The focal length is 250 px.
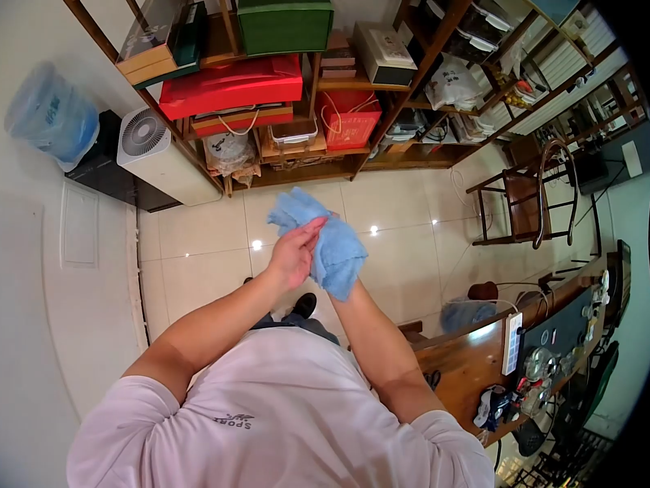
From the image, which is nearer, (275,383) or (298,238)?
(275,383)

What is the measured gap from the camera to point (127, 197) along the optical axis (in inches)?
47.48

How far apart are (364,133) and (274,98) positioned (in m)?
0.516

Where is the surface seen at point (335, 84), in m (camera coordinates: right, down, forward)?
(0.049, -0.477, 0.648)

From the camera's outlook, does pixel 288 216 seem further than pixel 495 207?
No

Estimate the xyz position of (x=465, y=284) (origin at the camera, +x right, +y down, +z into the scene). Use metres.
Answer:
(1.089, 0.306, 1.693)

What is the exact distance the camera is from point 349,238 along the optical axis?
0.477 meters

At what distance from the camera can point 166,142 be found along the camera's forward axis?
0.711 metres

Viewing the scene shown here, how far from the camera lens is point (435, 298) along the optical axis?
162.2 centimetres

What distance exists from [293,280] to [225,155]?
752 mm

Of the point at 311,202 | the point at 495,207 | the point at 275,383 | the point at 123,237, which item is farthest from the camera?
the point at 495,207

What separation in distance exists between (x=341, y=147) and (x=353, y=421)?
3.508 feet

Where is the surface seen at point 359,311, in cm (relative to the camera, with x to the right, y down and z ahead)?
(6.4, 12.1, 44.1)

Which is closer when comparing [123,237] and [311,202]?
[311,202]

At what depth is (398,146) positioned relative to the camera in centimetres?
145.3

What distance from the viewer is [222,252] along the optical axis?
4.669ft

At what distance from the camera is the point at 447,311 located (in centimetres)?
158.5

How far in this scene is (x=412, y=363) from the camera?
0.382m

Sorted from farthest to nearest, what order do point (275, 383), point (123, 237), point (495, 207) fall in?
point (495, 207) → point (123, 237) → point (275, 383)

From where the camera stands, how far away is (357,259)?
0.483 m

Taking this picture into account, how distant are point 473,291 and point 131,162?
7.243ft

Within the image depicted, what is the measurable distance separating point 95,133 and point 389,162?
5.278 feet

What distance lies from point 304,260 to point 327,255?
0.050m
